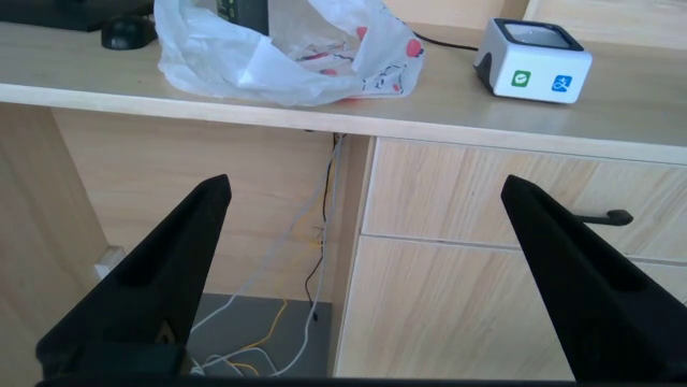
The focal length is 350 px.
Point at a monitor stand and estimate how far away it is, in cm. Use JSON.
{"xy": [79, 15], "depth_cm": 49.7}
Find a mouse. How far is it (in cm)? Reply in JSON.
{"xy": [127, 33], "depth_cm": 41.7}
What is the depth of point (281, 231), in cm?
100.8
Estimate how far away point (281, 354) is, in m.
1.050
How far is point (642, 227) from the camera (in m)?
0.415
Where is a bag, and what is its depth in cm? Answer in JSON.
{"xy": [341, 53], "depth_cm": 45.7}
